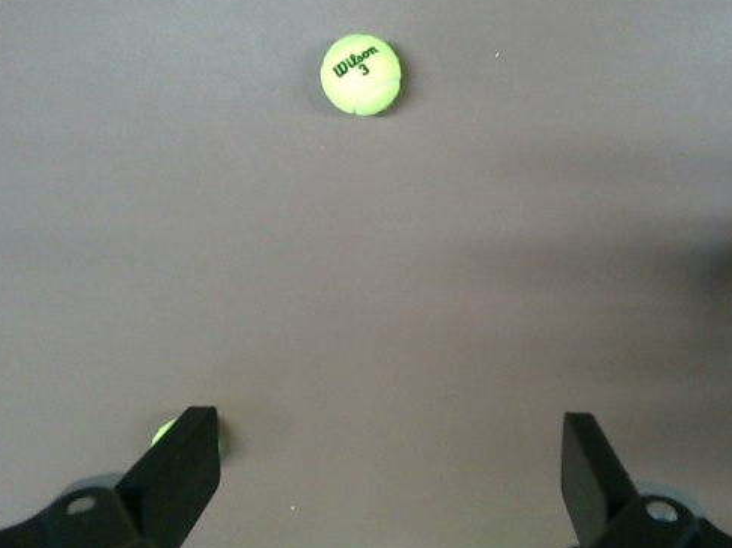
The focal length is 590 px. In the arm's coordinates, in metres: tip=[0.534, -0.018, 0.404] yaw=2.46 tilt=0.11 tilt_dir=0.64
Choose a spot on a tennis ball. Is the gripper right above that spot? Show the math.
Tennis ball: at (360, 74)
Where the gripper would land: (428, 208)
Error right in the image ≈ -0.051 m
Error up in the image ≈ 0.123 m
Image right, in the arm's axes = (cos(yaw), sin(yaw)) = (cos(2.46), sin(2.46)) = (-0.777, 0.630)
Image up, in the arm's axes = (-sin(yaw), cos(yaw)) = (-0.630, -0.777)
Move = error right * image right + error up * image up = -0.051 * (-0.777, 0.630) + 0.123 * (-0.630, -0.777) = (-0.038, -0.128) m
New position = tip + move = (0.534, -0.018) + (-0.038, -0.128) = (0.496, -0.146) m
Length of the move = sqrt((-0.038)^2 + (-0.128)^2) = 0.134 m
Lined up (within 0.02 m)? 0.134 >= 0.02, so no
